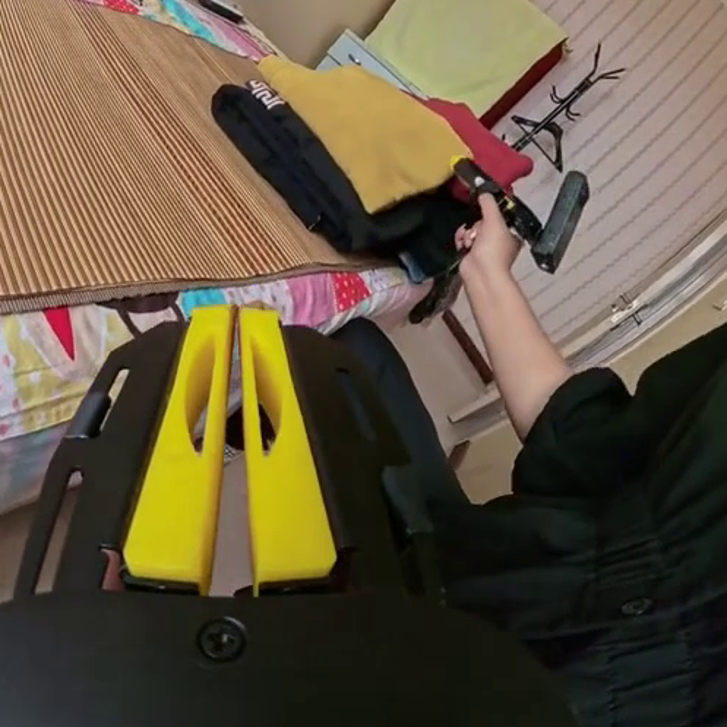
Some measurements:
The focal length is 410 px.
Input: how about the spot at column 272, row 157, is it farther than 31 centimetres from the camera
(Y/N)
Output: Y
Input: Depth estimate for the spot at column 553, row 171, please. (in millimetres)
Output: I'd estimate 2560 millimetres.
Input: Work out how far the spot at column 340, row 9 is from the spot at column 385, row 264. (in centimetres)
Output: That's roughly 246.5 centimetres.
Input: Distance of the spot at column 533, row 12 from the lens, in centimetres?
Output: Roughly 201.1 centimetres.
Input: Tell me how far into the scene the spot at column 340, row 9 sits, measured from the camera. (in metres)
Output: Depth: 2.174 metres.
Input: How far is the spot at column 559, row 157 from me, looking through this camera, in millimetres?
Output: It's 2452 millimetres away.
